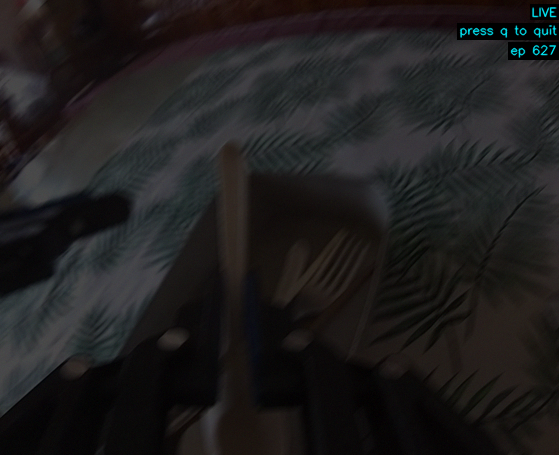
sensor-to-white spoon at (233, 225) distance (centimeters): 12.7
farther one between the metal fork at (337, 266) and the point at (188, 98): point at (188, 98)
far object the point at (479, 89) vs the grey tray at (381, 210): point at (479, 89)
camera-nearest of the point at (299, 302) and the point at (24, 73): point at (299, 302)
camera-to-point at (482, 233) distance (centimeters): 19.8
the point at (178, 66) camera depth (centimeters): 63.1
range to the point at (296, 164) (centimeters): 29.8
